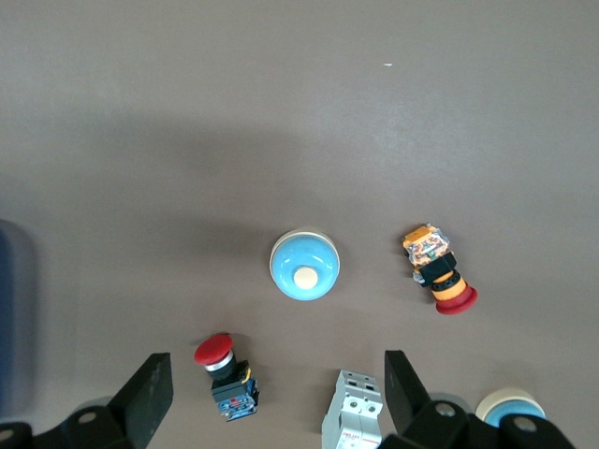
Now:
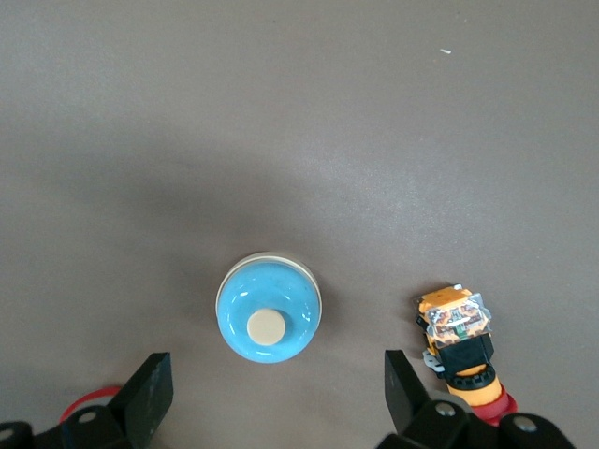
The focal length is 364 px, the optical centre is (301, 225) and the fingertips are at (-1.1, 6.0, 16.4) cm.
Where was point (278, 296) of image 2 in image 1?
[310, 258]
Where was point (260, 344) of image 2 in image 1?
[303, 289]
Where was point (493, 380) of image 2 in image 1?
[459, 280]
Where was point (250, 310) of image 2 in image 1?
[293, 269]
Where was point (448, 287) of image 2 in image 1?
[422, 226]
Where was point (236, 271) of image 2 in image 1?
[279, 247]
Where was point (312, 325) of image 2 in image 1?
[334, 271]
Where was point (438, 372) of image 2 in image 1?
[422, 283]
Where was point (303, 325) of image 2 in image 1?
[329, 272]
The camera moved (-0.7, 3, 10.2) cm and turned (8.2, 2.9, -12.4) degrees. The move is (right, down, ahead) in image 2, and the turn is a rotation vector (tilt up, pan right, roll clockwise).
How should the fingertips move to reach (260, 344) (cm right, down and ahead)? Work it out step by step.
In image 1: (303, 289)
Lens distortion: small
Corrected for the turn = (303, 289) rotated by (-8.2, -2.9, 12.4) degrees = (264, 341)
Parallax in x = 264 − 260 = 4 px, too small to triangulate
Estimated depth ≈ 18.8 cm
Right of the camera = (x − centre x) × depth ÷ focal length = (260 − 301) × 18.8 ÷ 364 = -2.1 cm
Down from the camera = (y − centre y) × depth ÷ focal length = (344 − 225) × 18.8 ÷ 364 = 6.1 cm
Offset = (right, down, depth) − fingertips = (-2.1, 6.1, 18.8) − (-1.1, 6.0, 16.4) = (-1.0, 0.1, 2.4) cm
Between the fingers? no
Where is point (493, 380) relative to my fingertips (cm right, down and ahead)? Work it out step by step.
In image 1: (459, 280)
Lens distortion: small
Corrected for the turn = (459, 280) rotated by (-8.2, -2.9, 12.4) degrees = (422, 365)
Parallax in x = 422 − 493 = -71 px
Pixels from centre = 422 − 301 = 121 px
Depth = (focal length × move right − pixels from centre × move ahead) ÷ parallax = (364 × (-0.7) − 121 × 10.2) ÷ (-71) = (-254.8 − 1234.2) ÷ (-71) = -1489 ÷ (-71) = 21.0 cm
Right of the camera ≈ 11.2 cm
Down from the camera ≈ 9.1 cm
Offset = (right, down, depth) − fingertips = (11.2, 9.1, 21.0) − (-1.1, 6.0, 16.4) = (12.3, 3.1, 4.6) cm
Between the fingers? no
